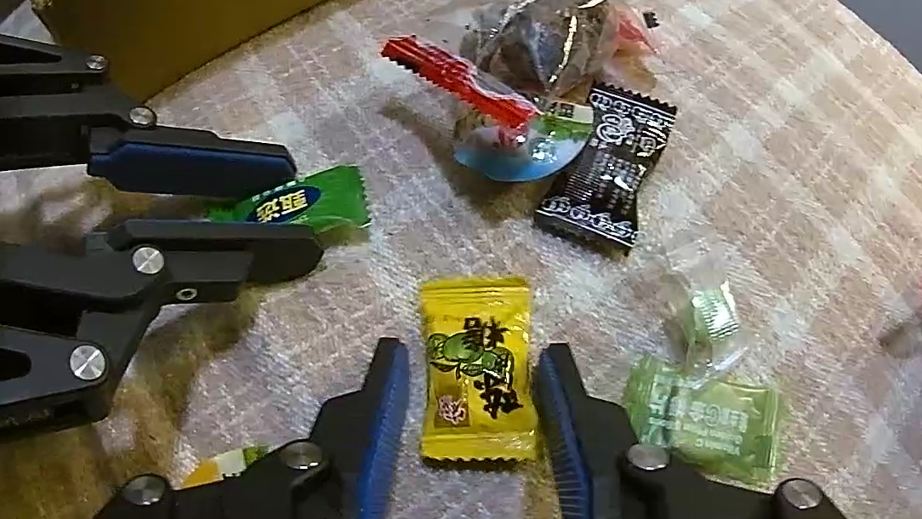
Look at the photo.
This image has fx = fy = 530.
<question>If the items were numbered upward starting from the bottom of the picture, which of the yellow packet at (x=480, y=410) or the green packet at (x=328, y=199) gets the smaller number?</question>
<answer>the yellow packet</answer>
<question>From the camera's perspective, is 'to the right of the yellow packet at (x=480, y=410)' a wrong description of where the green packet at (x=328, y=199) is?</question>
<answer>yes</answer>
<question>Suppose something hits the green packet at (x=328, y=199) on the side next to the yellow packet at (x=480, y=410). Does the green packet at (x=328, y=199) move right or left in the image?</question>
<answer>left</answer>
<question>Scanning this photo from top to bottom, which of the yellow packet at (x=480, y=410) or the green packet at (x=328, y=199) do you reach last?</question>
<answer>the yellow packet</answer>
